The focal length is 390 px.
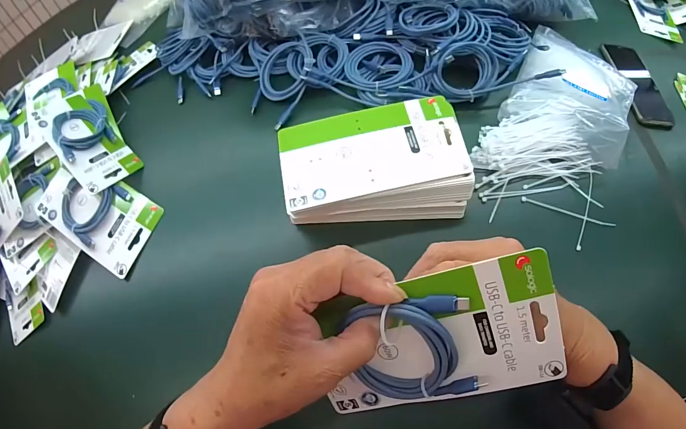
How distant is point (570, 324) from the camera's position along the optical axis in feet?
0.761

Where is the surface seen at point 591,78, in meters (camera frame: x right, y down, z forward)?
(0.308, -0.185, 0.393)

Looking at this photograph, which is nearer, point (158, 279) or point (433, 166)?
point (433, 166)

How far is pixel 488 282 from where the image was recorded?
0.691ft

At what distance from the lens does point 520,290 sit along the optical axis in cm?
20.5

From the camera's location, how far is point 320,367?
20.5 cm

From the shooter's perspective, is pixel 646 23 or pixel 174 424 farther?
pixel 646 23

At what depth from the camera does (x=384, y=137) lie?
1.239 ft

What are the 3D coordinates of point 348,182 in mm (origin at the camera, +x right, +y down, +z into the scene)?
(5, -29, 359)

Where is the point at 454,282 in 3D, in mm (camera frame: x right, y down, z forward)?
(66, 39, 217)

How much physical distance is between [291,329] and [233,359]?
4.3 centimetres

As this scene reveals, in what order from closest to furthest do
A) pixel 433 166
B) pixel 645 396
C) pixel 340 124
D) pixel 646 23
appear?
pixel 645 396 < pixel 433 166 < pixel 340 124 < pixel 646 23

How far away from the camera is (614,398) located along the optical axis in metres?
0.216

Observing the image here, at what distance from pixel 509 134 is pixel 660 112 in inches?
10.40

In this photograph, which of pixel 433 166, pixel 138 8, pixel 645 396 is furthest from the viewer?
pixel 138 8

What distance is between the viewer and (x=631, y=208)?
1.168 ft

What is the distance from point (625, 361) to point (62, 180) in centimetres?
64.9

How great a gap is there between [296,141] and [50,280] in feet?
1.271

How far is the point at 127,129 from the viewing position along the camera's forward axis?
511 millimetres

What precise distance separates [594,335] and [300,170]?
0.979ft

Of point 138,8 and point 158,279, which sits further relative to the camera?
point 138,8

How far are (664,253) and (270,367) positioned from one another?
0.431 m

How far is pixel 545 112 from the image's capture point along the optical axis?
38.7 centimetres
